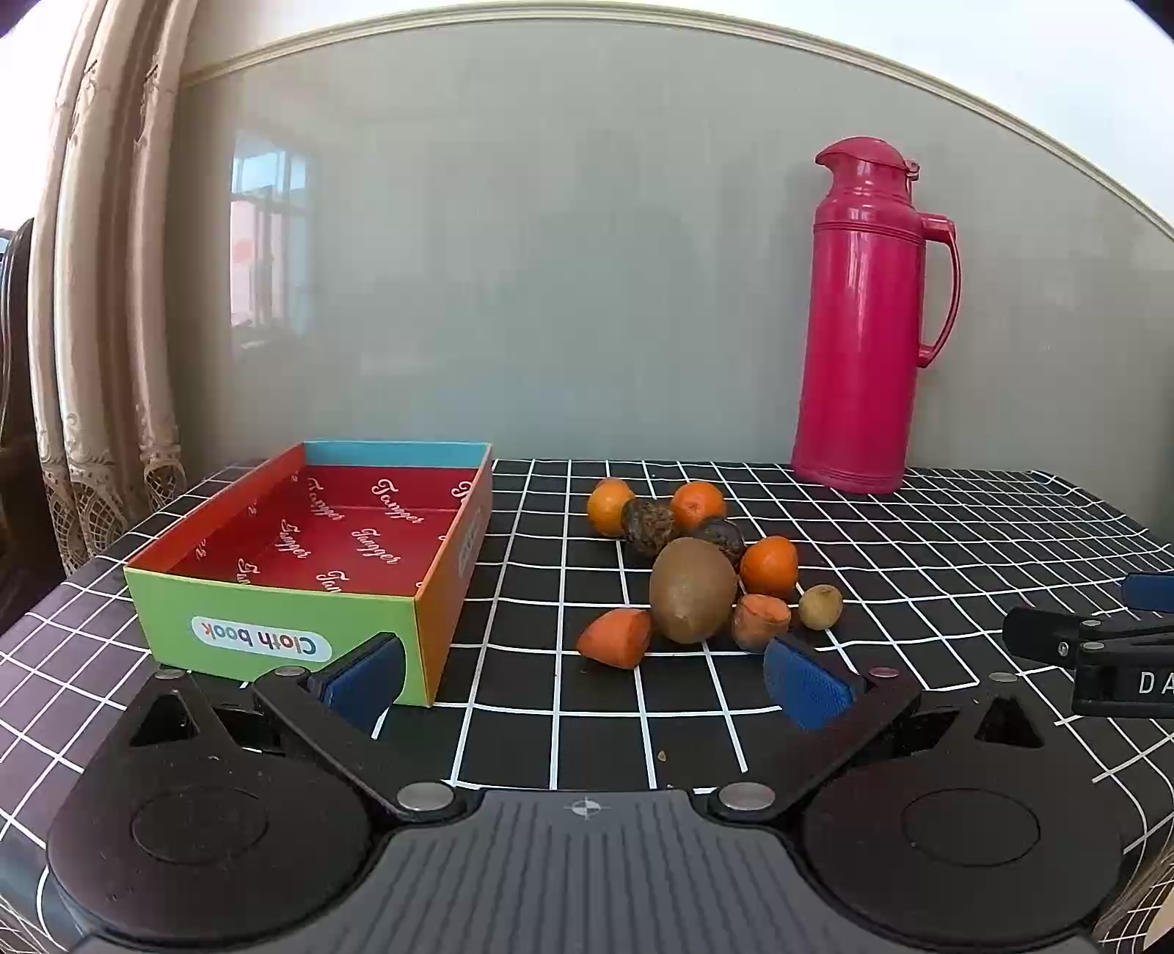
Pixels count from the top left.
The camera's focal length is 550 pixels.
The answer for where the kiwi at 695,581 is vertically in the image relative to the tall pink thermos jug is down.
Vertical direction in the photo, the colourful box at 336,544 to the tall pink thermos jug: up.
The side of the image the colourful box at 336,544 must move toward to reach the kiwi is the right.
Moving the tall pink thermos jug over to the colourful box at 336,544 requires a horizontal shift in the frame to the left.
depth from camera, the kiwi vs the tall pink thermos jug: closer
